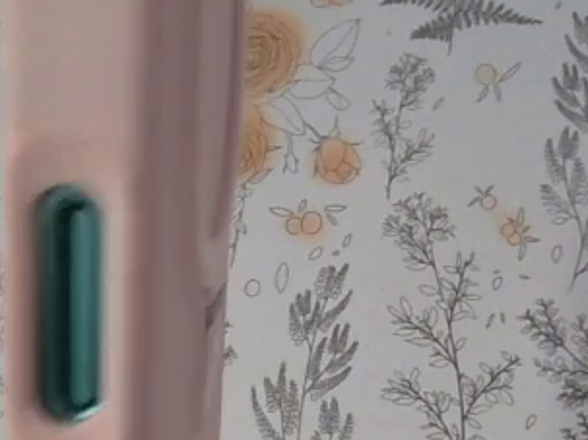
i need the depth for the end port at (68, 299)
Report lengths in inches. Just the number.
2.6
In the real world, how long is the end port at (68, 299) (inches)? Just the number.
0.7
